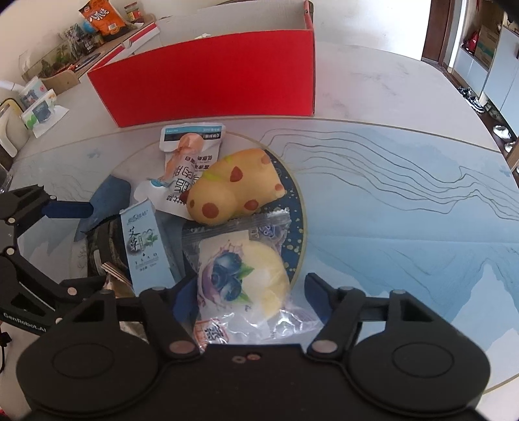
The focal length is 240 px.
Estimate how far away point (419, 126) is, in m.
0.24
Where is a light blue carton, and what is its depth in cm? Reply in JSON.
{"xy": [144, 245], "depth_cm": 16.4}
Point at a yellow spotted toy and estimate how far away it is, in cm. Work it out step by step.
Location: (226, 191)
Edges: (189, 213), (273, 166)
Size in the image = sqrt((273 - 189)^2 + (213 - 166)^2) = 96 px
Real size: about 7.1 cm
Depth = focal length * real size / size in the image = 240 * 7.1 / 96 = 17.8 cm
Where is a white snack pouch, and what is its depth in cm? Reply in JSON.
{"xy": [184, 158], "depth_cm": 22.5}
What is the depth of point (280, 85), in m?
0.23
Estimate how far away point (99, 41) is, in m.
0.70
